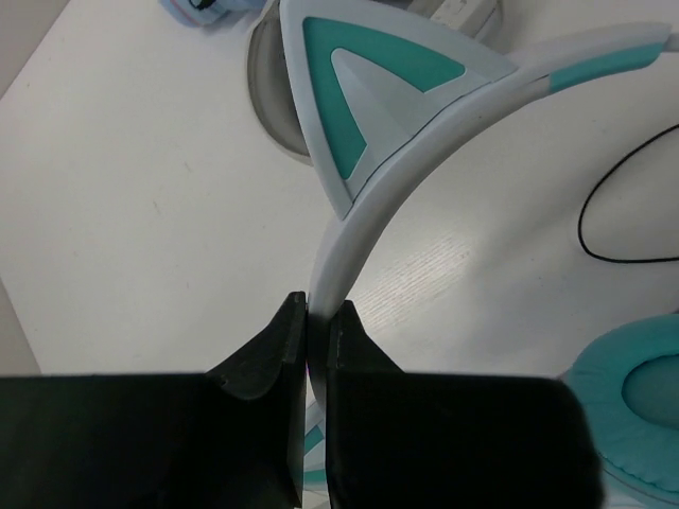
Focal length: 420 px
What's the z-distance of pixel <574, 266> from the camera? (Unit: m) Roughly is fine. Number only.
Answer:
0.32
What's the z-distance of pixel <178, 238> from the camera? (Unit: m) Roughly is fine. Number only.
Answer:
0.48
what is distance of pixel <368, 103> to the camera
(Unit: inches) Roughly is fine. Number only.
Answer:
4
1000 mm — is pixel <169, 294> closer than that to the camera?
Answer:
yes
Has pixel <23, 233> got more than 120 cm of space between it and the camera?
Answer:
no
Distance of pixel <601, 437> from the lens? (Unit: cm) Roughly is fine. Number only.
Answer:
16
